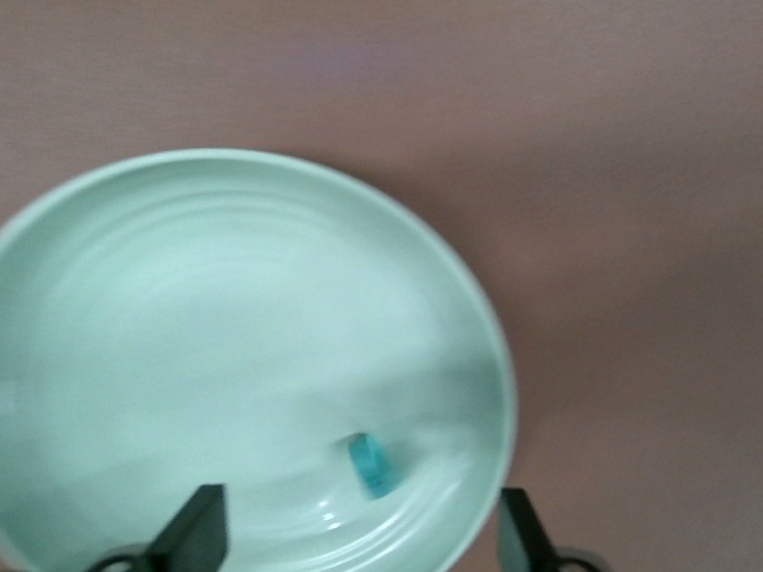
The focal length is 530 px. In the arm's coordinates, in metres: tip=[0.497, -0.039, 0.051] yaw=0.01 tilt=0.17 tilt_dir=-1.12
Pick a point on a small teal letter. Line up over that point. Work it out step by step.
Small teal letter: pixel (369, 465)
Where the gripper would land: (363, 424)
Offset right in the image: about 0.003 m
Offset up in the image: about -0.015 m
Image right, in the arm's axes = (cos(yaw), sin(yaw)) = (cos(0.01), sin(0.01)) = (1.000, 0.010)
Image up, in the arm's axes = (-sin(yaw), cos(yaw)) = (-0.010, 1.000)
Move = offset right * image right + offset up * image up = 0.003 * (1.000, 0.010) + (-0.015) * (-0.010, 1.000) = (0.003, -0.015) m
Target = tip + move = (0.497, -0.039) + (0.003, -0.015) = (0.500, -0.054) m
Distance to move = sqrt(0.003^2 + (-0.015)^2) = 0.015 m
Lined up before the move (within 0.02 m)? 0.015 < 0.02, so yes
